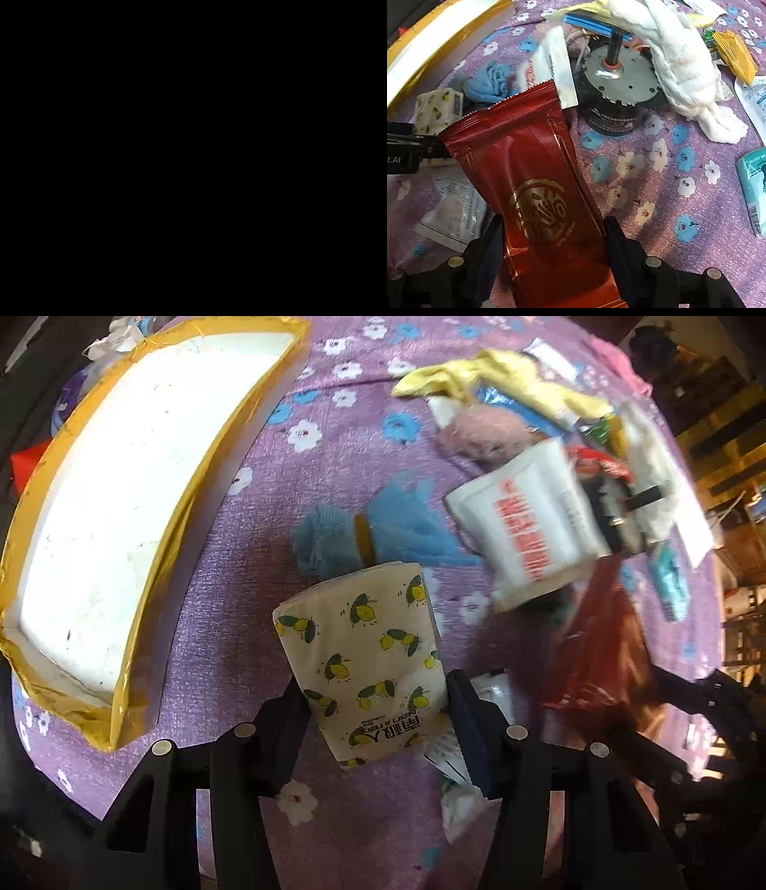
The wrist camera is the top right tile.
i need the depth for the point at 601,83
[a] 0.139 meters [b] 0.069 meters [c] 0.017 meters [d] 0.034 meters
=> a
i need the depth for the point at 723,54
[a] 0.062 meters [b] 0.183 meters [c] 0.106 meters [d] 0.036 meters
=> b
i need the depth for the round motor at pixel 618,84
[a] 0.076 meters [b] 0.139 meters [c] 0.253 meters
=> b
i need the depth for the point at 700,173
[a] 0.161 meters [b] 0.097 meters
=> a
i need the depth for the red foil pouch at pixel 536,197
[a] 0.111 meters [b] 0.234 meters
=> a
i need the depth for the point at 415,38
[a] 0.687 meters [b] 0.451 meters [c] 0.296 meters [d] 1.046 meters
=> c
